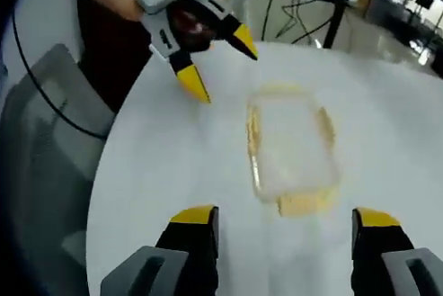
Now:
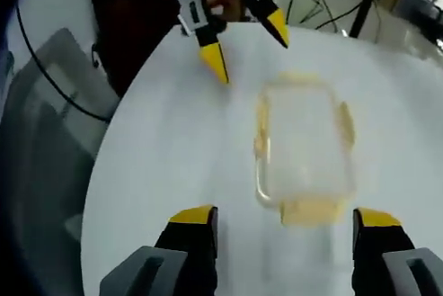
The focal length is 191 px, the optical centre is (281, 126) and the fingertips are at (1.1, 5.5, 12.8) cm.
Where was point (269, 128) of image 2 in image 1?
[261, 130]
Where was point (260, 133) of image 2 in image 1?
[252, 136]
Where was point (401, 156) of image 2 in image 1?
[380, 152]
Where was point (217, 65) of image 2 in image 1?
[195, 86]
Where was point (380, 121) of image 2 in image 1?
[358, 123]
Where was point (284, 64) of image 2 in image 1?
[265, 77]
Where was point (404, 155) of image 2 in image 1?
[383, 150]
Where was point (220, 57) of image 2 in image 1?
[198, 78]
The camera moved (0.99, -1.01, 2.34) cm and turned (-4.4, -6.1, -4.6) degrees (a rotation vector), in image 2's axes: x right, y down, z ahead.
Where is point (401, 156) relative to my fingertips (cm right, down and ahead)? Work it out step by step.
In image 1: (380, 152)
Lens distortion: too large to triangulate
Estimated depth ~ 22.9 cm
Right of the camera ~ 16.8 cm
Down from the camera ~ 4.3 cm
From the fingertips = (right, down, depth) - fingertips = (16.8, 4.3, 22.9) - (1.1, 5.5, 12.8) = (15.7, -1.2, 10.1) cm
Between the fingers? no
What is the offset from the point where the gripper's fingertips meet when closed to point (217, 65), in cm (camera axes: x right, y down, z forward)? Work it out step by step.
In image 1: (195, 86)
Lens distortion: small
With the camera's turn undone = (195, 86) rotated by (4.4, 6.1, 4.6) degrees = (221, 66)
Disparity in x = 221 - 217 = 4 px, too small to triangulate
Estimated depth ~ 18.8 cm
Right of the camera ~ -6.9 cm
Down from the camera ~ -6.5 cm
From the fingertips = (right, down, depth) - fingertips = (-6.9, -6.5, 18.8) - (1.1, 5.5, 12.8) = (-8.0, -12.0, 6.0) cm
Between the fingers? no
